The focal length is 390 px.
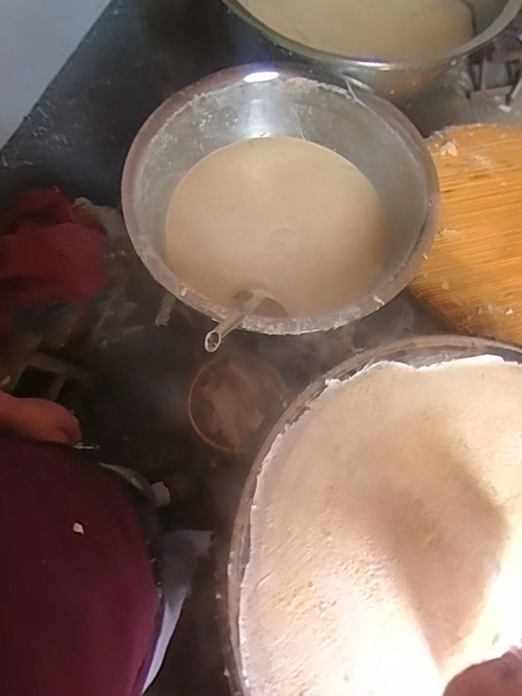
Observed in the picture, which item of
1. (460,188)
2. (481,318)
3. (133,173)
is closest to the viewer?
(133,173)

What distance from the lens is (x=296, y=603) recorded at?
1.521 feet

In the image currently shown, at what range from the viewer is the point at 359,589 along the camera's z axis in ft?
1.53

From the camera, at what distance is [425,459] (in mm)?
514

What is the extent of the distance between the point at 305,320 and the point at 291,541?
12.41 inches

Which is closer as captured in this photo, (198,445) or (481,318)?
(481,318)

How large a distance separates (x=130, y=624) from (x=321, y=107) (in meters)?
0.91

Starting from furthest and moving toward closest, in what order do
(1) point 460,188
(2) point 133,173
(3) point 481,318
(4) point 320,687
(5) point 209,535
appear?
(5) point 209,535, (1) point 460,188, (3) point 481,318, (2) point 133,173, (4) point 320,687

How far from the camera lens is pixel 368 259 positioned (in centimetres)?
85.5

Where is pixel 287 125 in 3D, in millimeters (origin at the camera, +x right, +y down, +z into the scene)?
(58, -487, 852)

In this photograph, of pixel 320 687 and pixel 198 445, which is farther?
pixel 198 445

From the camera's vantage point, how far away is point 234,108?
809 millimetres

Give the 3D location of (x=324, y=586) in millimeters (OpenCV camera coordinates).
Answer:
(77, 289, 469)

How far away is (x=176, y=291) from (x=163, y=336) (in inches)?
26.96

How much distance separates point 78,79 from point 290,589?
1286 mm

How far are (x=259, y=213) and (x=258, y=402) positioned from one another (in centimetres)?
48.2

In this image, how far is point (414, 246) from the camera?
2.205 feet

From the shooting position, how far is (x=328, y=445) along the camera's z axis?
1.719 feet

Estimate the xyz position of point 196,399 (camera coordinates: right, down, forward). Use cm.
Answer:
(-17.5, 13.7, 104.4)

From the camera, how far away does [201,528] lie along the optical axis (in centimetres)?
111.0

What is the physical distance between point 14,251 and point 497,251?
3.578 feet

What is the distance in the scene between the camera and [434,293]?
2.692 feet

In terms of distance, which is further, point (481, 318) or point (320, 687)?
point (481, 318)
